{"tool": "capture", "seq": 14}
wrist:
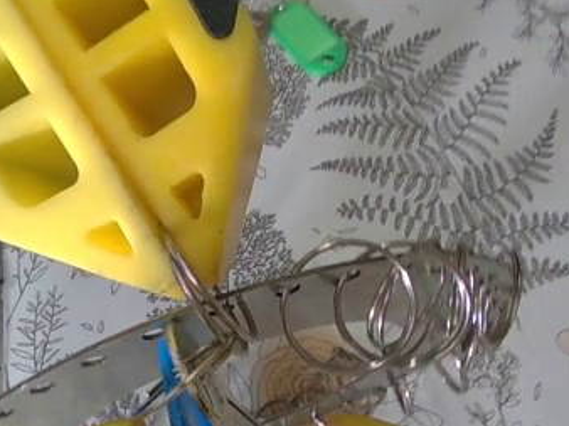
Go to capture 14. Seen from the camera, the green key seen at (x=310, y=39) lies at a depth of 12 inches.
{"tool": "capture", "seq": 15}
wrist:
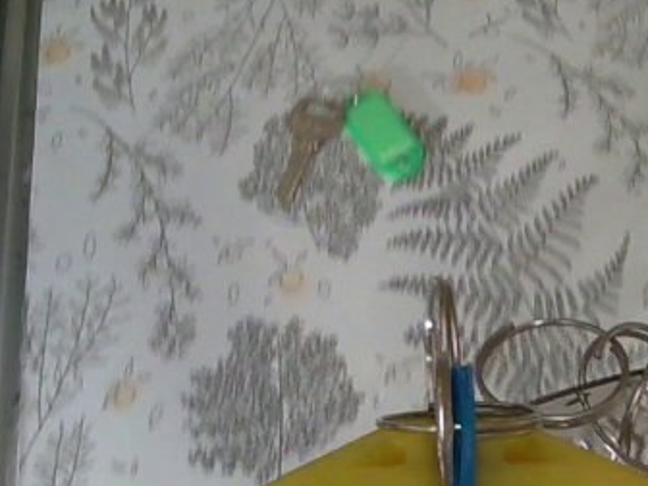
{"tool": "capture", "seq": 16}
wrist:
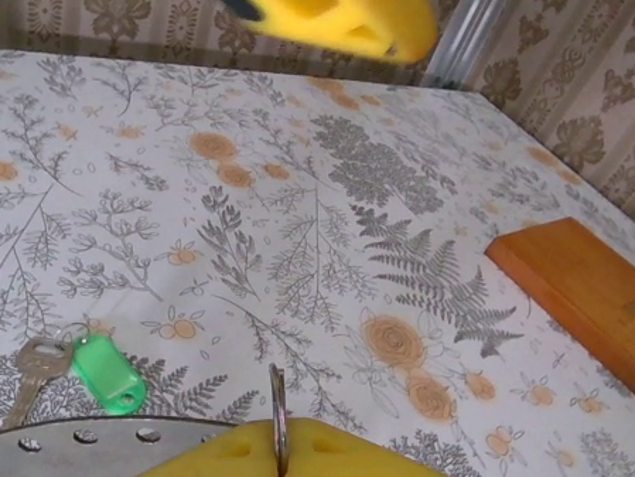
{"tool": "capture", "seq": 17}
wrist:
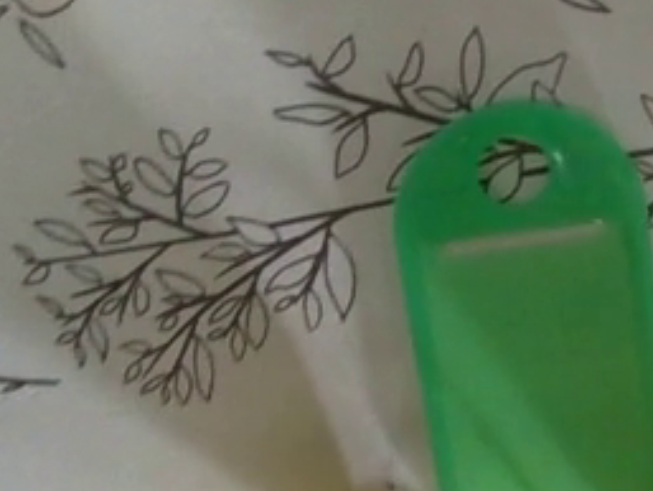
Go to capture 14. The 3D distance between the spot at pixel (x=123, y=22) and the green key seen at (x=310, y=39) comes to 9 inches.
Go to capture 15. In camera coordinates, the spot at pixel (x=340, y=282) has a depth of 12 inches.
